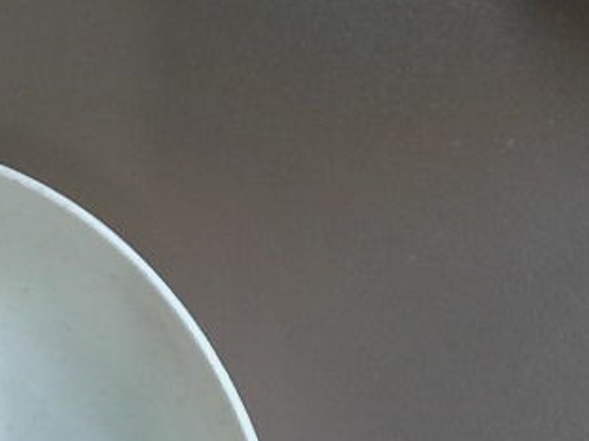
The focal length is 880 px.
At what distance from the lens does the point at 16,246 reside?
184 millimetres

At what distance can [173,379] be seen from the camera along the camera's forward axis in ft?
0.568

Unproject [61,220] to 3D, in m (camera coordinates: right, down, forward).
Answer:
(-0.049, 0.000, 0.182)

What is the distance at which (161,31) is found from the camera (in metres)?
0.209

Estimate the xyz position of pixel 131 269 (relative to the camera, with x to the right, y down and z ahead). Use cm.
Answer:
(-3.4, 1.0, 17.9)

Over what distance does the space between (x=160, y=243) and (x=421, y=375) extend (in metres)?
0.065

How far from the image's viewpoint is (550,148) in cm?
19.3

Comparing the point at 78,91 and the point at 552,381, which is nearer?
the point at 552,381

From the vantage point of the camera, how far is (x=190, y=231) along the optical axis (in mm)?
201

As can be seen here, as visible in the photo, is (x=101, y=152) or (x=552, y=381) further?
(x=101, y=152)

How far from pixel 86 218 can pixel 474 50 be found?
0.305ft

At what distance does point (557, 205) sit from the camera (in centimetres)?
19.1

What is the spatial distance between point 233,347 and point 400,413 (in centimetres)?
3.8

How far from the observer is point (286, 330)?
19.5 cm

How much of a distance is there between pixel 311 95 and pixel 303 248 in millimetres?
35

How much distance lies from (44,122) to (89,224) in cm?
4.2

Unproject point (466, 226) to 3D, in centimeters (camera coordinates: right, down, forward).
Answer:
(3.7, 0.1, 19.3)

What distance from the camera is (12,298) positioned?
18.6 centimetres

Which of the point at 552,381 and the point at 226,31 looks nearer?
the point at 552,381

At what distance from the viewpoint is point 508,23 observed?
198 mm
